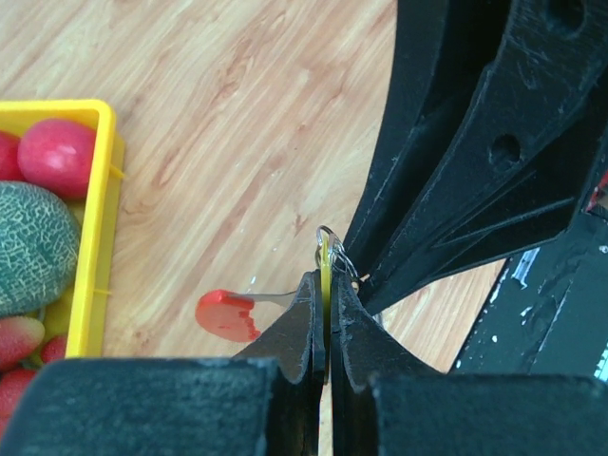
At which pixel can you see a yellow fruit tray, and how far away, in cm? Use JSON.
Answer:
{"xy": [103, 190], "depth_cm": 39.8}

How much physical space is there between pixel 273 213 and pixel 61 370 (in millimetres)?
406

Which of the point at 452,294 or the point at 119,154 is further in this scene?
the point at 119,154

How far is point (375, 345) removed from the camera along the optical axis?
8.6 cm

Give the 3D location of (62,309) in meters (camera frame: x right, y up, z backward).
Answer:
(-0.238, -0.080, -0.419)

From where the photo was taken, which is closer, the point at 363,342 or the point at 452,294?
the point at 363,342

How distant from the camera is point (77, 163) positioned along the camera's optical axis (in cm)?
39.9

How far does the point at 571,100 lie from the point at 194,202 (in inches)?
16.13

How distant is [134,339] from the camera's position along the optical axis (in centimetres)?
41.7

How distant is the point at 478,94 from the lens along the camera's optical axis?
95 millimetres

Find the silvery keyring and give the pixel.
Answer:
[338,249]

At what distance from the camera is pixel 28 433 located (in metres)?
0.031

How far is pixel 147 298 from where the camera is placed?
0.427 meters

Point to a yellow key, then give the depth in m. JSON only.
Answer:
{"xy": [324, 271], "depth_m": 0.128}

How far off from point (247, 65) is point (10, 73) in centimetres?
28.2

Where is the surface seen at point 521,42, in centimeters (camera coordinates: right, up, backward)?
(4.4, 3.7, -7.9)

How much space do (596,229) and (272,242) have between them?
0.338m

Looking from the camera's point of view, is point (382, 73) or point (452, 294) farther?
point (382, 73)

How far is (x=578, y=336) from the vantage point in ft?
1.248

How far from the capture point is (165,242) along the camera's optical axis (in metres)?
0.440
